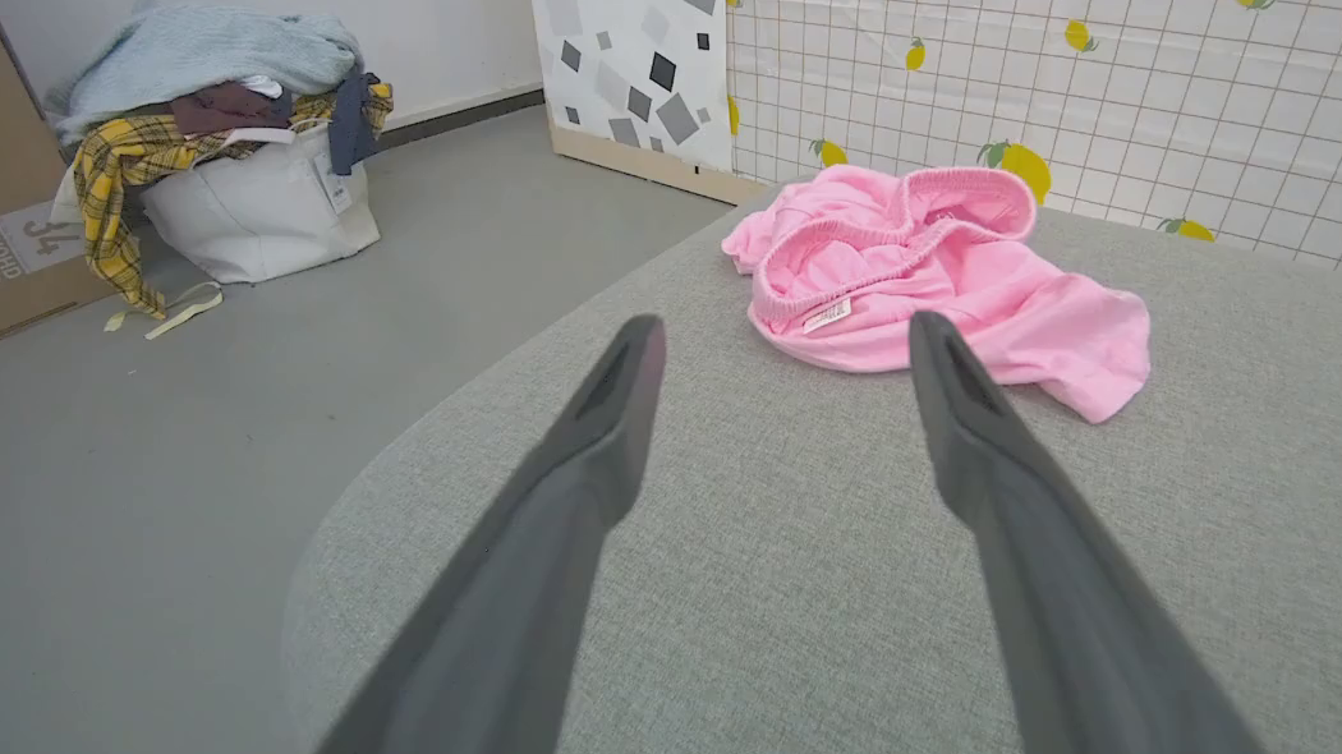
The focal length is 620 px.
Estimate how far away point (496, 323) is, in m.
1.011
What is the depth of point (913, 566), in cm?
23.3
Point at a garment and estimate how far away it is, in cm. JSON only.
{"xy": [933, 281], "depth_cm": 33.3}
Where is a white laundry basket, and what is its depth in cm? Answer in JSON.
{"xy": [242, 196], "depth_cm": 103.4}
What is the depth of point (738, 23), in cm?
112.9
